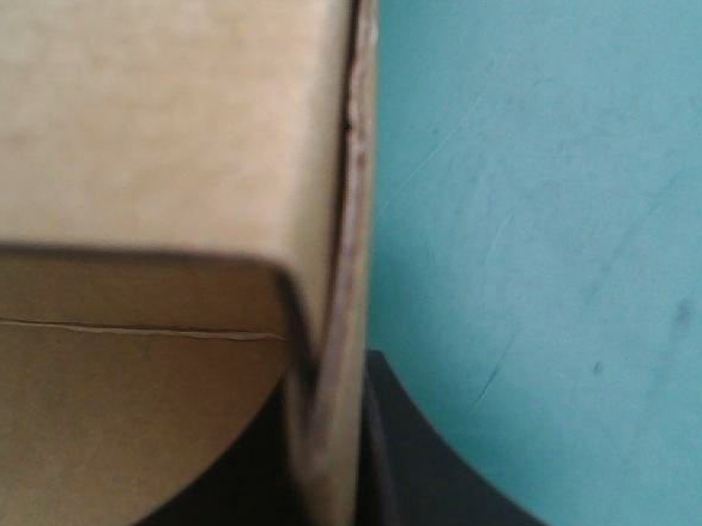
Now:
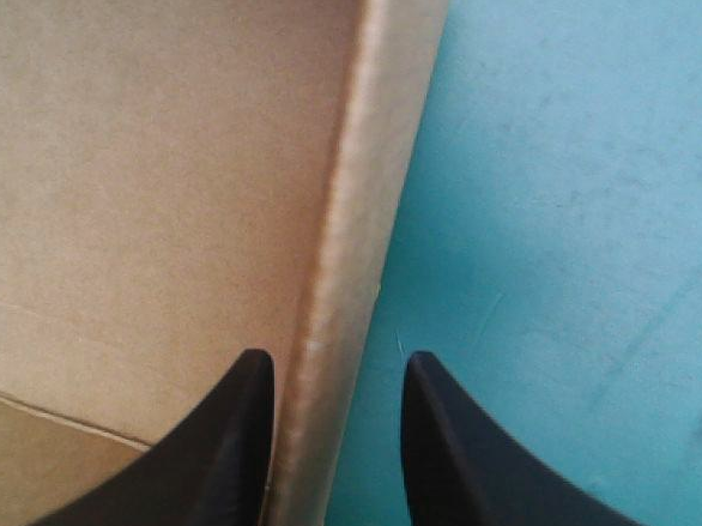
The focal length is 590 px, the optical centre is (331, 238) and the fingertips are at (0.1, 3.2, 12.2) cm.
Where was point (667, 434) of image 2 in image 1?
[653, 320]
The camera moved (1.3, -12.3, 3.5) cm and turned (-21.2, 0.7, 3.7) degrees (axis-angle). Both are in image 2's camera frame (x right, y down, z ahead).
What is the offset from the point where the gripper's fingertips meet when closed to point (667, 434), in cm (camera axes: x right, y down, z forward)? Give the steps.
In image 1: (653, 320)
Lens distortion: small
Corrected for the turn = (653, 320) rotated by (21.2, -0.7, -3.7) degrees = (649, 77)
Disparity in y = 77 - 434 = -357 px
Pixels from centre = 77 - 238 = -161 px
Depth = (focal length * move down - pixels from centre * move ahead) / disparity = (590 * (-12.3) - (-161) * 3.5) / (-357) = (-7257 - (-563.5)) / (-357) = -6693.5 / (-357) = 18.7 cm
Right of the camera = (x - centre x) * depth / focal length = (667 - 331) * 18.7 / 590 = 10.6 cm
Down from the camera = (y - centre y) * depth / focal length = (434 - 238) * 18.7 / 590 = 6.2 cm
Offset = (right, down, depth) - fingertips = (10.6, 6.2, 18.7) - (0.1, 3.2, 12.2) = (10.5, 3.0, 6.5) cm
Between the fingers? no
